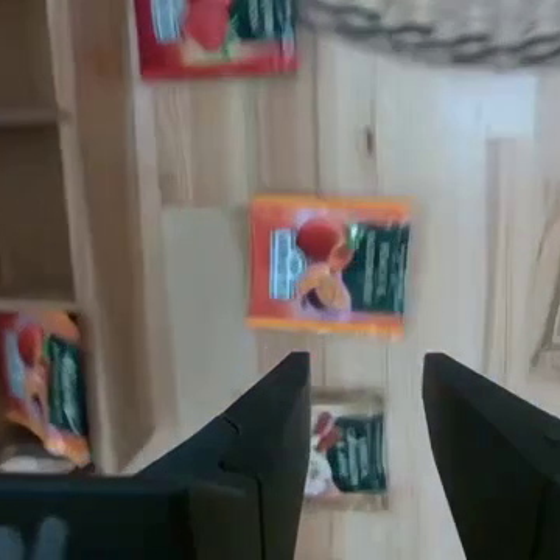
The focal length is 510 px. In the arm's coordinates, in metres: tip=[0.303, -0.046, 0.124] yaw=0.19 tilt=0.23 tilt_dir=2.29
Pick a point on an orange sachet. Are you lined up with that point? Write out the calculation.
Orange sachet: at (330, 266)
Spot straight below the gripper: (373, 275)
Error right in the image: about -0.021 m
Error up in the image: about 0.004 m
Image right, in the arm's axes = (cos(yaw), sin(yaw)) = (cos(0.19), sin(0.19)) = (0.982, 0.189)
Image up, in the arm's axes = (-sin(yaw), cos(yaw)) = (-0.189, 0.982)
Move = error right * image right + error up * image up = -0.021 * (0.982, 0.189) + 0.004 * (-0.189, 0.982) = (-0.021, 0.000) m
Goal = tip + move = (0.303, -0.046) + (-0.021, 0.000) = (0.282, -0.046) m
Length of the move = sqrt((-0.021)^2 + 0.000^2) = 0.021 m
Lined up (within 0.02 m)? 0.021 >= 0.02, so no
